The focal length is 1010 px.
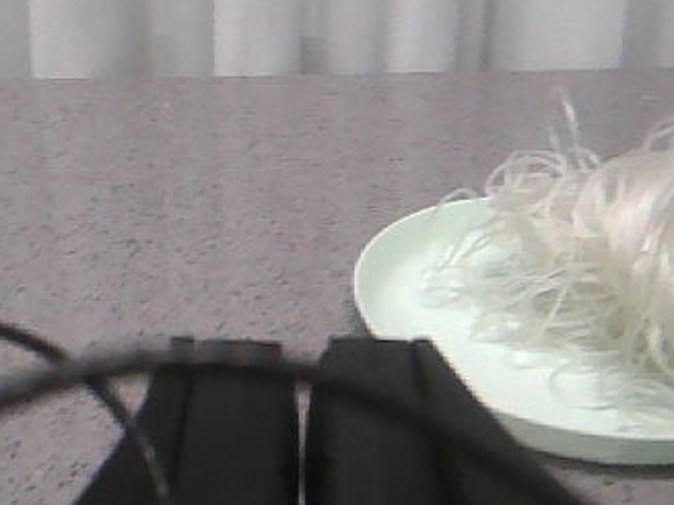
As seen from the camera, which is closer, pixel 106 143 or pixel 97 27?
pixel 106 143

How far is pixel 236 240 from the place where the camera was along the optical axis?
1.634 ft

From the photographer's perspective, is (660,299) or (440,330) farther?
(440,330)

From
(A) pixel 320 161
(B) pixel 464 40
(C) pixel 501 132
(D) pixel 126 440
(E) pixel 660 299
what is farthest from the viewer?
(B) pixel 464 40

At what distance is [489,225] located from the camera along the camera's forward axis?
1.616 ft

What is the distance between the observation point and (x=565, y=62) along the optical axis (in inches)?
29.90

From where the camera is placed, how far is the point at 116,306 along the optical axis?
1.441 ft

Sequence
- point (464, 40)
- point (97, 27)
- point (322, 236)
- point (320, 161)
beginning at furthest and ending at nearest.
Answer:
1. point (464, 40)
2. point (97, 27)
3. point (320, 161)
4. point (322, 236)

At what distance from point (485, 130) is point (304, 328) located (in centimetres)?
25.7

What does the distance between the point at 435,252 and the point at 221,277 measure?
0.330 ft

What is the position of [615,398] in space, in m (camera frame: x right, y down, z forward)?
(0.103, 0.054, 0.386)

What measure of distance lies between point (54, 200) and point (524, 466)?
1.550 feet

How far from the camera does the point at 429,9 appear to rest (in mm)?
722

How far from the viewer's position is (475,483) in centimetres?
8.5

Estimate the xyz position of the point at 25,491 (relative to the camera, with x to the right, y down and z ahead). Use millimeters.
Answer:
(-103, 79, 340)

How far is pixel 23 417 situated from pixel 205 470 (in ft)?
0.997

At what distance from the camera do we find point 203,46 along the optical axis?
72.9cm

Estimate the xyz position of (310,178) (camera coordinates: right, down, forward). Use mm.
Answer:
(-15, -42, 565)

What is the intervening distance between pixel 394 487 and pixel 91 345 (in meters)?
0.338

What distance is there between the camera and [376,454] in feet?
0.319

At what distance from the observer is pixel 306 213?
52.5 cm

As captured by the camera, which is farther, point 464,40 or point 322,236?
point 464,40
